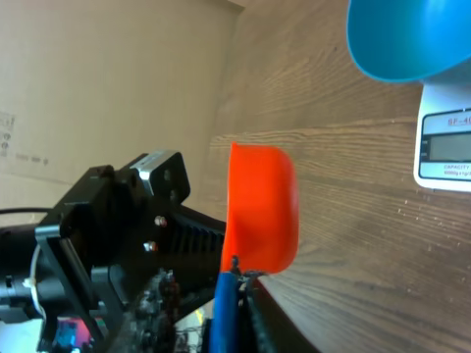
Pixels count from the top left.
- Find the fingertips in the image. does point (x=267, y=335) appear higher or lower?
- Point (x=267, y=335) is lower in the image.
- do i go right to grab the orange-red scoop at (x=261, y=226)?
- yep
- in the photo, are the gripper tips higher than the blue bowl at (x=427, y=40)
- Nope.
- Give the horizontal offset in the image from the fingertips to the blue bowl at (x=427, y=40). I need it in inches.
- Close to 7.0in to the right.
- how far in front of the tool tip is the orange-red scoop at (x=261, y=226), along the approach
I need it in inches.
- Close to 1.8in.
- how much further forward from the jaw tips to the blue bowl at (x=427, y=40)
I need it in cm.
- Around 21.5cm to go.
